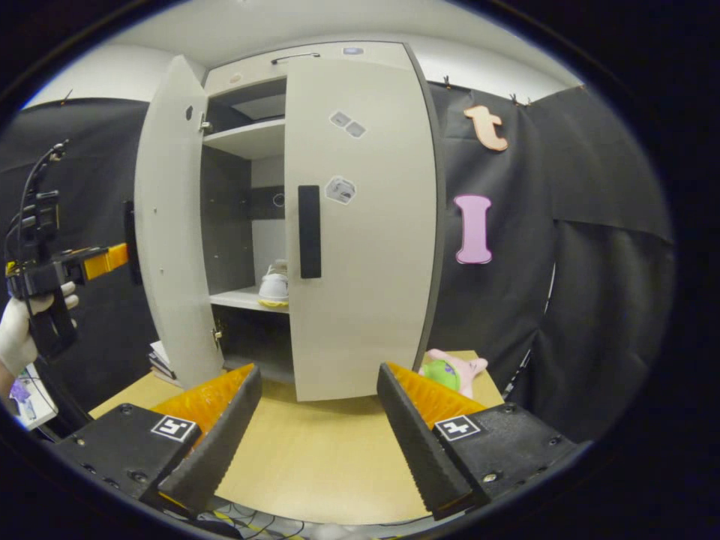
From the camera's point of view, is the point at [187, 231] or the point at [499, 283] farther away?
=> The point at [499, 283] sits farther back.
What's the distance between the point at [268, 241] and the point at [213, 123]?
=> Somewhere around 45.9 centimetres.
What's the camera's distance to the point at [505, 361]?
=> That's 98.9 centimetres.
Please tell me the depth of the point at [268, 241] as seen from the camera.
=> 73.1 centimetres.
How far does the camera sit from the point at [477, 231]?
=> It's roughly 88.4 centimetres from the lens.
